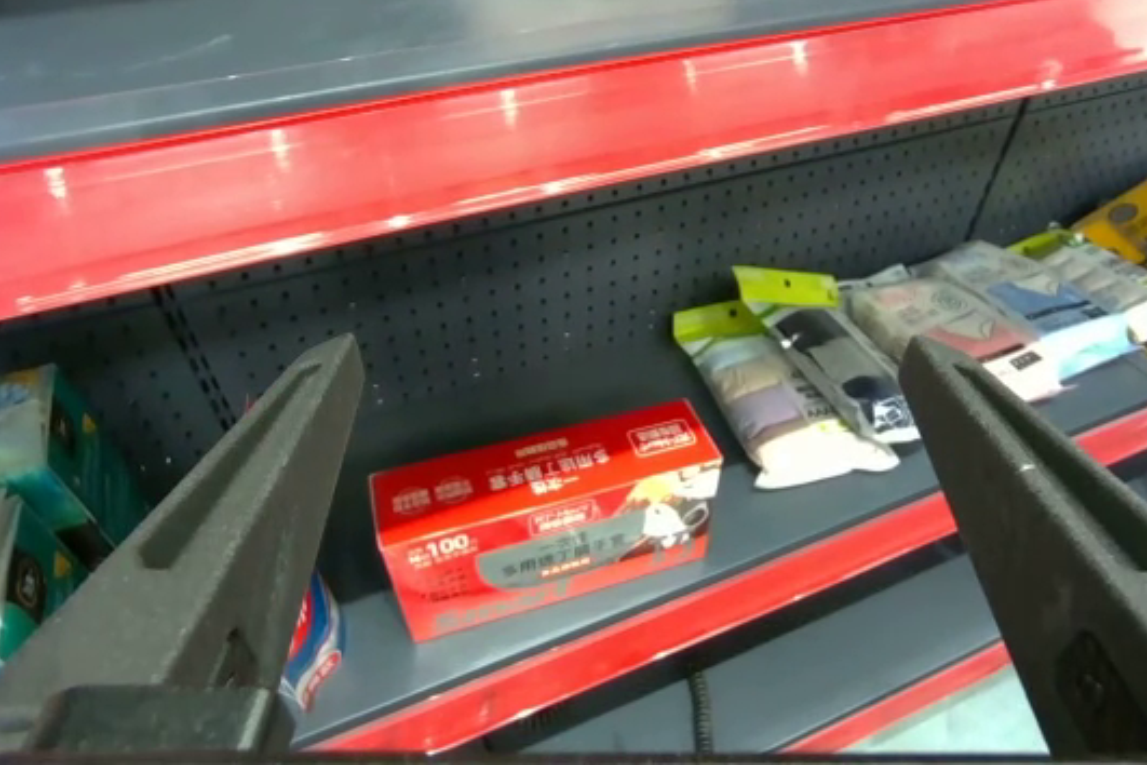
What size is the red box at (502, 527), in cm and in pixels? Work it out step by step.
Actual size ≈ 23.8 cm
Edges: (385, 561), (720, 465)
Apparent size = √((720 − 385)² + (561 − 465)²) = 348 px
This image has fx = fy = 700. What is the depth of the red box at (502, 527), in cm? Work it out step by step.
Distance from the camera = focal length × actual size ÷ apparent size = 700 × 23.8 ÷ 348 = 47.9 cm
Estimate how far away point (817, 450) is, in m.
0.627
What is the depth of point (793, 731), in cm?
86.6
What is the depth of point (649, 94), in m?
0.247
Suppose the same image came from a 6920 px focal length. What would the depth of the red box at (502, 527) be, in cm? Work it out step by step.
Distance from the camera = focal length × actual size ÷ apparent size = 6920 × 23.8 ÷ 348 = 473.3 cm
